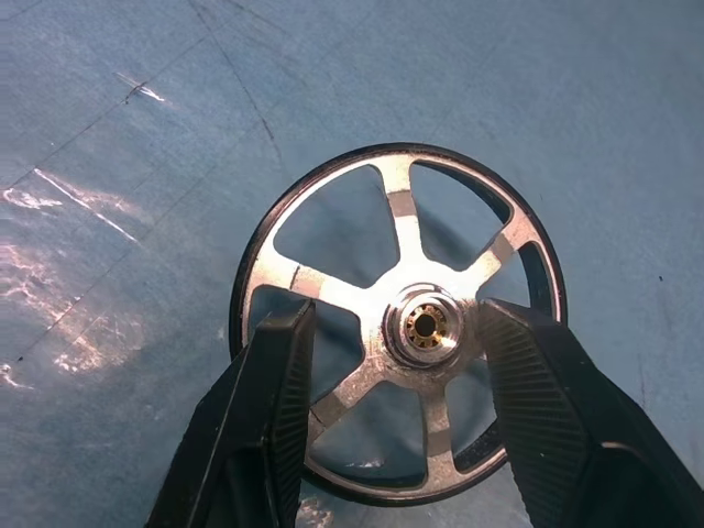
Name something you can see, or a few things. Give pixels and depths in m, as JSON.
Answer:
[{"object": "spoked rotor", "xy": [403, 235], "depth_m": 0.102}]

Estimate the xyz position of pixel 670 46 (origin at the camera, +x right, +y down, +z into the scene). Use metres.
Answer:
(0.178, -0.122, 0.238)

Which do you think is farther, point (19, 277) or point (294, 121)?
point (294, 121)

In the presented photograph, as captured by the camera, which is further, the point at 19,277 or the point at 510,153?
the point at 510,153

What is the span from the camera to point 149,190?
0.12 m

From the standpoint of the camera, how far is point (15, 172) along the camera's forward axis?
11.1cm

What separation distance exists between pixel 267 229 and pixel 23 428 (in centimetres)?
7.0

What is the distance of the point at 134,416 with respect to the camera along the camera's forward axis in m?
0.10

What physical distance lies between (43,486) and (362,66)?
6.17 inches

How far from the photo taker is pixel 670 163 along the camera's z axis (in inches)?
8.06

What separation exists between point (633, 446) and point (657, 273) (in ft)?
0.49

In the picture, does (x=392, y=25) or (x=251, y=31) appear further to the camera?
(x=392, y=25)

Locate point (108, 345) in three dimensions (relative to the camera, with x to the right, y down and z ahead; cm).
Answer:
(-5.9, 1.9, 10.6)

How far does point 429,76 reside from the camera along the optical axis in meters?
0.17

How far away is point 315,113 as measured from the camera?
5.77 inches

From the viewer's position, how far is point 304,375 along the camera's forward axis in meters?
0.09

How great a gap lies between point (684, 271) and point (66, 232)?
229 mm

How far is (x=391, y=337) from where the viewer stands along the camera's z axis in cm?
9.8
